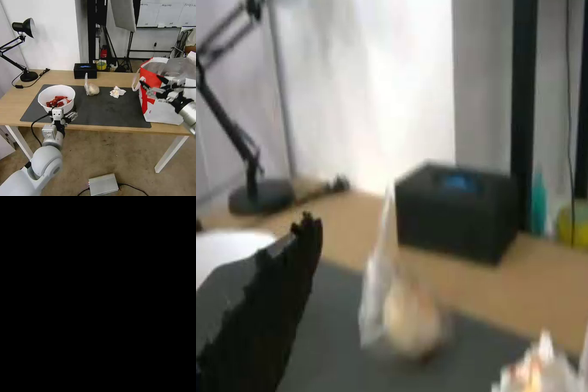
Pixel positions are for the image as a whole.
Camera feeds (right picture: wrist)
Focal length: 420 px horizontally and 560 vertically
What is the depth value of the spot at pixel <370, 107>?
Answer: approximately 39.7 inches
Need depth of the spot at pixel <467, 126> from the camera.
Answer: approximately 35.4 inches
What's the distance to the spot at pixel <488, 241> from the camera position?
Answer: approximately 27.7 inches
